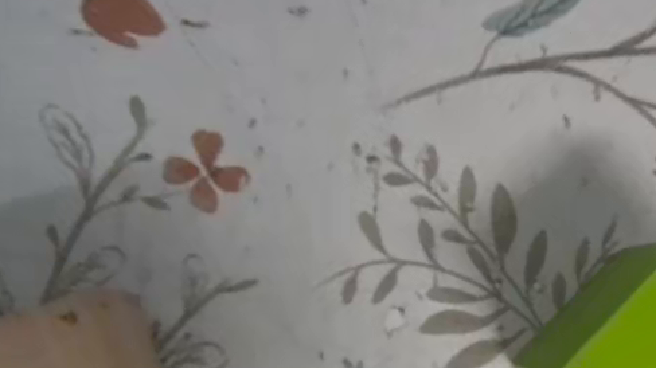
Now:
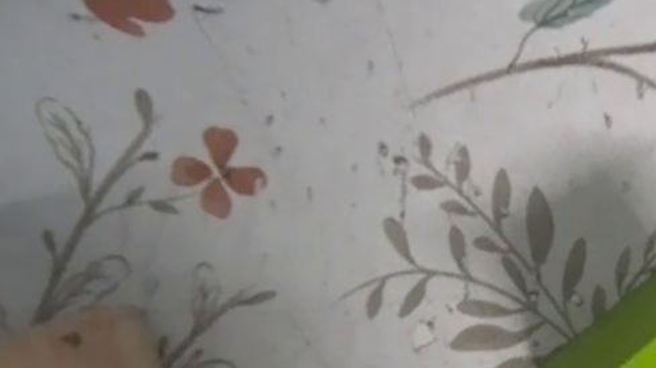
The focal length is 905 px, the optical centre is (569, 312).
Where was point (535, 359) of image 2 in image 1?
[500, 341]
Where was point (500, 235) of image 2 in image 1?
[466, 227]
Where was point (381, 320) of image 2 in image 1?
[355, 305]
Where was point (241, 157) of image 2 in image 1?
[226, 157]
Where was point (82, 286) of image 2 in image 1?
[83, 275]
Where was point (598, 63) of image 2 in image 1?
[557, 68]
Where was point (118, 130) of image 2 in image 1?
[115, 134]
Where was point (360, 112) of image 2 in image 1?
[336, 115]
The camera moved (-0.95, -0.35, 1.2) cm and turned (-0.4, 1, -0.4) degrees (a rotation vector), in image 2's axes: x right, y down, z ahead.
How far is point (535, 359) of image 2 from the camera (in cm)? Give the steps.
Match in image 1: (500, 341)
Lens distortion: small
With the camera's turn undone = (500, 341) rotated by (0.4, -1, 0.4) degrees = (484, 334)
Shift in x = 484 − 535 = -51 px
Pixels from centre = 484 − 569 = -85 px
Depth = (focal length × move right − pixels from centre × move ahead) / shift = (905 × (-0.95) − (-85) × 1.2) / (-51) = (-859.75 − (-102)) / (-51) = -757.75 / (-51) = 14.9 cm
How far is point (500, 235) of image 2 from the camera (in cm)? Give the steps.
Match in image 1: (466, 227)
Lens distortion: small
With the camera's turn undone = (466, 227) rotated by (0.4, -1, 0.4) degrees = (451, 220)
Shift in x = 451 − 500 = -49 px
Pixels from centre = 451 − 569 = -118 px
Depth = (focal length × move right − pixels from centre × move ahead) / shift = (905 × (-0.95) − (-118) × 1.2) / (-49) = (-859.75 − (-141.6)) / (-49) = -718.15 / (-49) = 14.7 cm
